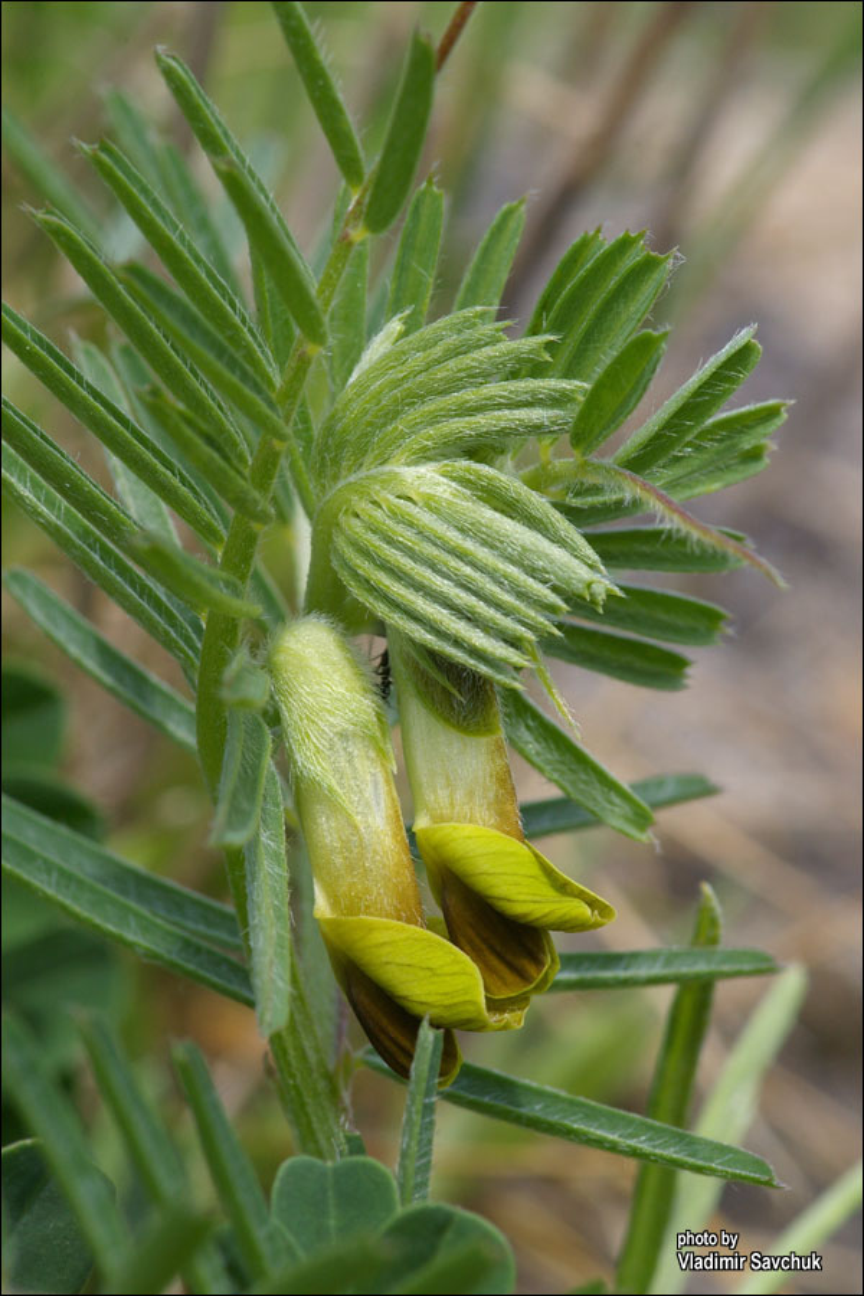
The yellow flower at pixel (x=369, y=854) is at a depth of 10.2cm.
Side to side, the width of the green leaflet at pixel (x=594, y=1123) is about 0.2cm.
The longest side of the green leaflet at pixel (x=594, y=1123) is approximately 2.4cm.
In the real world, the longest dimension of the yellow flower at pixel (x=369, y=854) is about 2.5cm.
